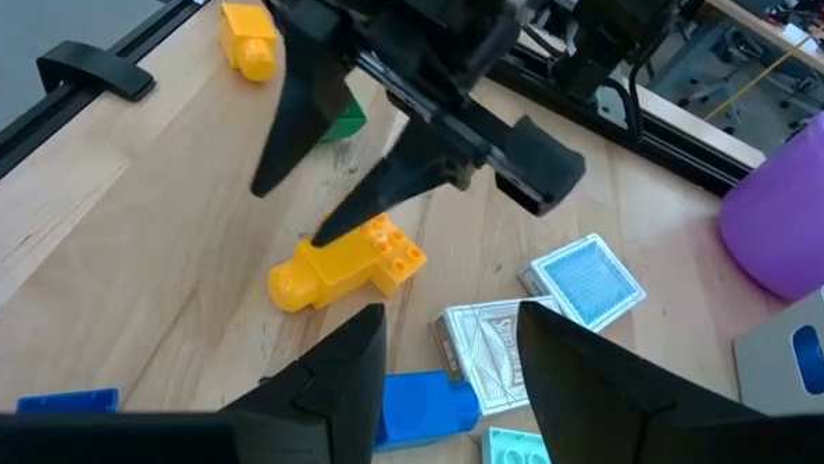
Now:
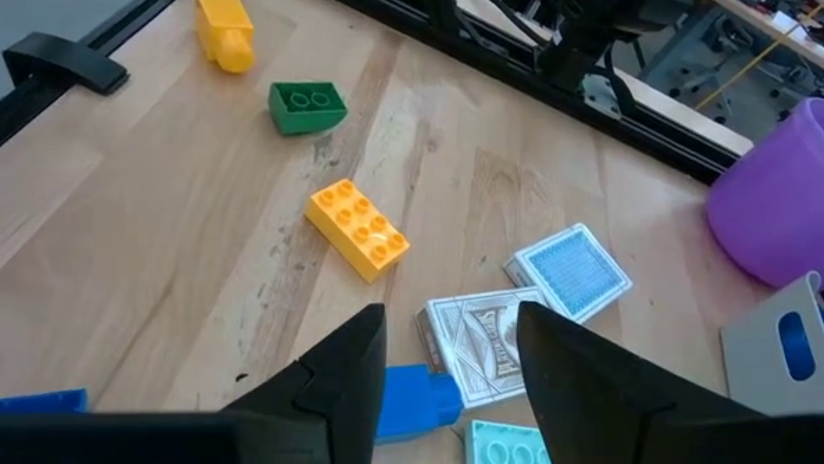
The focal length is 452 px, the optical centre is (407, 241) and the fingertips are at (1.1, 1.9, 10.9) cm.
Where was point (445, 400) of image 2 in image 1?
[462, 407]
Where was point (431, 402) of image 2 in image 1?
[448, 408]
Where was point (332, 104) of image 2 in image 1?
[352, 113]
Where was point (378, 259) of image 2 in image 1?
[396, 272]
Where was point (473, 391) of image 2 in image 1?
[490, 398]
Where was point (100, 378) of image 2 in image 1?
[129, 378]
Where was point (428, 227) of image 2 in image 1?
[444, 236]
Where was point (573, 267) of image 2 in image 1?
[587, 277]
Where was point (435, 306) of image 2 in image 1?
[453, 313]
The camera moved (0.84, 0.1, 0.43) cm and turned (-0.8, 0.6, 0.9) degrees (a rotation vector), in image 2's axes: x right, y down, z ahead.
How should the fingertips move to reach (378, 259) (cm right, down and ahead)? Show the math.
Match in image 1: (396, 272)
Lens distortion: small
With the camera's turn undone = (396, 272) rotated by (0.8, -0.6, -0.9) degrees = (392, 266)
Shift in x = 392 - 378 = 14 px
Pixels from centre = 392 - 407 = -15 px
Depth = (focal length * move right - pixels from centre * move ahead) / shift = (452 * 0.84 - (-15) * 0.43) / 14 = (379.68 - (-6.45)) / 14 = 386.13 / 14 = 27.6 cm
Right of the camera = (x - centre x) * depth / focal length = (378 - 407) * 27.6 / 452 = -1.8 cm
Down from the camera = (y - centre y) * depth / focal length = (259 - 241) * 27.6 / 452 = 1.1 cm
From the fingertips = (right, down, depth) - fingertips = (-1.8, 1.1, 27.6) - (1.1, 1.9, 10.9) = (-2.9, -0.8, 16.7) cm
Between the fingers? no
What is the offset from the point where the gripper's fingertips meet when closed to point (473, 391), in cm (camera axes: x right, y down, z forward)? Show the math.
Match in image 1: (490, 398)
Lens distortion: small
With the camera's turn undone = (490, 398) rotated by (0.8, -0.6, -0.9) degrees = (487, 389)
Shift in x = 487 - 473 = 14 px
Pixels from centre = 487 - 407 = 80 px
Depth = (focal length * move right - pixels from centre * move ahead) / shift = (452 * 0.84 - 80 * 0.43) / 14 = (379.68 - 34.4) / 14 = 345.28 / 14 = 24.7 cm
Right of the camera = (x - centre x) * depth / focal length = (473 - 407) * 24.7 / 452 = 3.6 cm
Down from the camera = (y - centre y) * depth / focal length = (391 - 241) * 24.7 / 452 = 8.2 cm
From the fingertips = (right, down, depth) - fingertips = (3.6, 8.2, 24.7) - (1.1, 1.9, 10.9) = (2.5, 6.3, 13.8) cm
Between the fingers? no
